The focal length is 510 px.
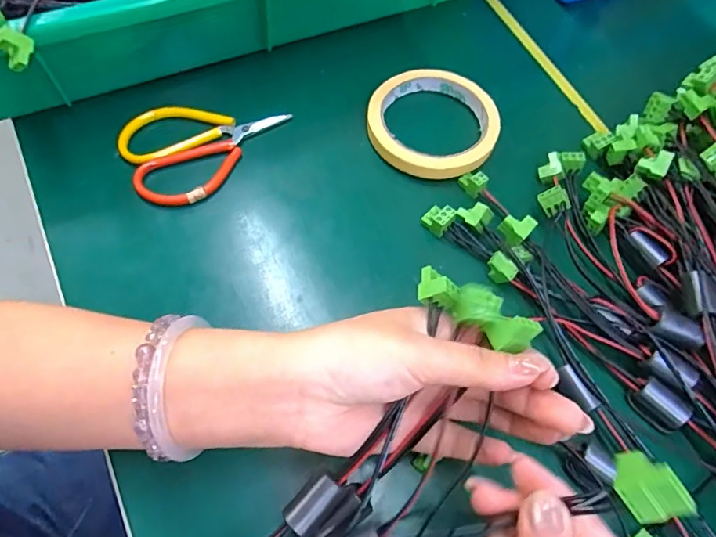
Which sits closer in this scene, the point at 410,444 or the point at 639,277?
the point at 410,444

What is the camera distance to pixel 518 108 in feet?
1.367

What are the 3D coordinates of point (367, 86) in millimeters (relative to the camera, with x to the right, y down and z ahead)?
(8, -143, 398)

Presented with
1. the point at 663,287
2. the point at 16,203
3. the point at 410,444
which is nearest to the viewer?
the point at 410,444

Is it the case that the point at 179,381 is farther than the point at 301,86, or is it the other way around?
the point at 301,86

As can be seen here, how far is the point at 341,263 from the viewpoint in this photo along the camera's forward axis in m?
0.332

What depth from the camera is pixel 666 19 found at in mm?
535

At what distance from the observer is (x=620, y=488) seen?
0.163 metres

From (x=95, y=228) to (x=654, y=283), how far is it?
36.1 centimetres

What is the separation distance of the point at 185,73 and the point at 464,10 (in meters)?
0.243

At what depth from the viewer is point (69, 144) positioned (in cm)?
34.8

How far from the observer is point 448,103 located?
40.1cm

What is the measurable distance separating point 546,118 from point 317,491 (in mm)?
329

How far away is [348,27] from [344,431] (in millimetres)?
333

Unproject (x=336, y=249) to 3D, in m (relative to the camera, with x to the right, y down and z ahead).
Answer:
(-0.014, -0.013, 0.336)

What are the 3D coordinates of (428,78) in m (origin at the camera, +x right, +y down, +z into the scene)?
(0.054, -0.145, 0.387)

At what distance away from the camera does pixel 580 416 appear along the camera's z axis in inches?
7.87

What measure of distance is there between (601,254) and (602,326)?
61 millimetres

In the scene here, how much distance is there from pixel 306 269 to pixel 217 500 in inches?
5.59

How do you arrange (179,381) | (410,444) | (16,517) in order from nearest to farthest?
(179,381) < (410,444) < (16,517)

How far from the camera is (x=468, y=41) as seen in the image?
1.423ft

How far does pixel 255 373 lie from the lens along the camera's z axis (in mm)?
210
